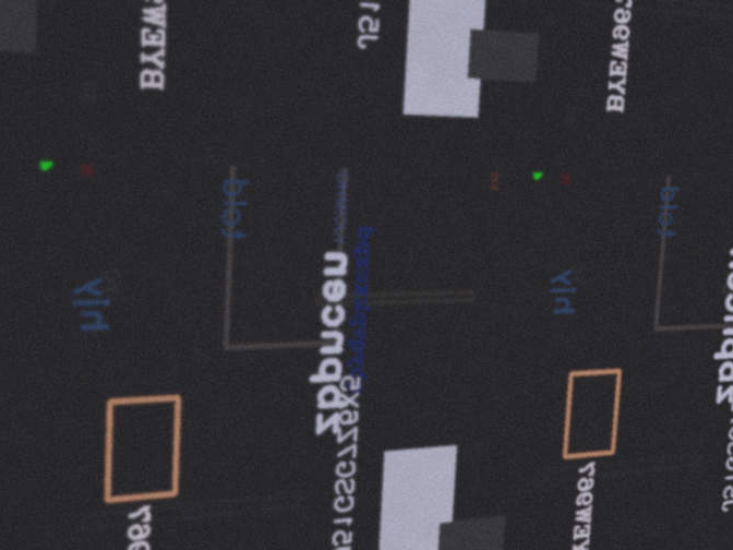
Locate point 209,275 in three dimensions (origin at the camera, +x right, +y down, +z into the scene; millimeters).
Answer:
(-27, 0, 222)

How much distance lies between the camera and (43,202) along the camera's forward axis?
0.207 meters

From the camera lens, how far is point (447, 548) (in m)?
0.252

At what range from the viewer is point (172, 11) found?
0.212 metres

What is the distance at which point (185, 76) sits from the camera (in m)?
0.215

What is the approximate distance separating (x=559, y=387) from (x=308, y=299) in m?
0.059

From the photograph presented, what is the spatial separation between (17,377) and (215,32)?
0.215 ft

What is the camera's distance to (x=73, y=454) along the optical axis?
21.6cm

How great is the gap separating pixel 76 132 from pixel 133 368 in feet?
0.134

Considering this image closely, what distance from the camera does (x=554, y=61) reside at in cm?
24.7

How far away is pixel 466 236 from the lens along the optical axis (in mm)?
244

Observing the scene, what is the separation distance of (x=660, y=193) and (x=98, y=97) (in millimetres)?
117

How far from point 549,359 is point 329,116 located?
0.224 feet

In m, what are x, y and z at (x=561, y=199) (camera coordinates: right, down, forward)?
(0.038, -0.015, 0.252)

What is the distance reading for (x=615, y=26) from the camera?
0.827ft

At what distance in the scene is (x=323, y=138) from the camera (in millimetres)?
228

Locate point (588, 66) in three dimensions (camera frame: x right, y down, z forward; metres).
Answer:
(0.043, -0.040, 0.250)
